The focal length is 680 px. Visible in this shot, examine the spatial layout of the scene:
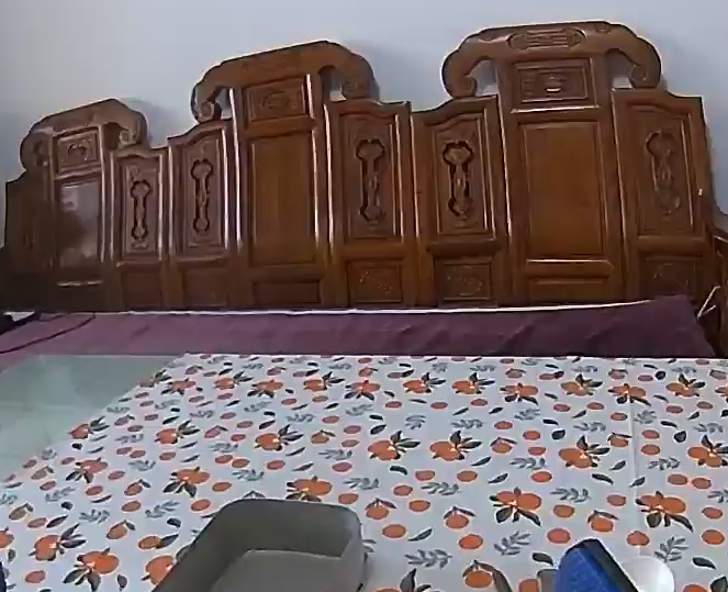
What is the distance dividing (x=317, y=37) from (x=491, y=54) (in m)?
0.463

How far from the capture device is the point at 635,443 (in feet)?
2.178

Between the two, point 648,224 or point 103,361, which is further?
point 648,224

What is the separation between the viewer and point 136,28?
1.850 m

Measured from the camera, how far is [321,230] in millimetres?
1706

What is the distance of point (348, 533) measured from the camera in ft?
1.706

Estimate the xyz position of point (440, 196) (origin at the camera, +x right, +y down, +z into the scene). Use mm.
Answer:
(185, -239, 1604)

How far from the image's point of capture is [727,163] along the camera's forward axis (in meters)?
1.435

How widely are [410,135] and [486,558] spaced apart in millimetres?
1263

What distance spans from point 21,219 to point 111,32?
0.699 meters

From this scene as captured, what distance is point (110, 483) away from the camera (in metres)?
0.694

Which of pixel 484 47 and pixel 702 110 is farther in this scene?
pixel 484 47

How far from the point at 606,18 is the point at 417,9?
0.466 meters

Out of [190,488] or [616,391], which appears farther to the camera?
[616,391]

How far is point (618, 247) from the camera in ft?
4.792

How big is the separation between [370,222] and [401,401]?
883 mm

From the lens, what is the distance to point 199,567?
1.608 feet

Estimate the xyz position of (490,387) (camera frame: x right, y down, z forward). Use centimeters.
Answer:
(16.2, 11.4, 85.1)

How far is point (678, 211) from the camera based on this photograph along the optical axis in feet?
4.639

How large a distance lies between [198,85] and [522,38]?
883 mm

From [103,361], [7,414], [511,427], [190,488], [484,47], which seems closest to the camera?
[190,488]

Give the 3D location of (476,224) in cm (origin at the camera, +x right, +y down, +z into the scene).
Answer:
(26.4, -16.9, 157.6)

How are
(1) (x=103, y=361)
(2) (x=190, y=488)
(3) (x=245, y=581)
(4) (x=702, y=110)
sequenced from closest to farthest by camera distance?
(3) (x=245, y=581) < (2) (x=190, y=488) < (1) (x=103, y=361) < (4) (x=702, y=110)
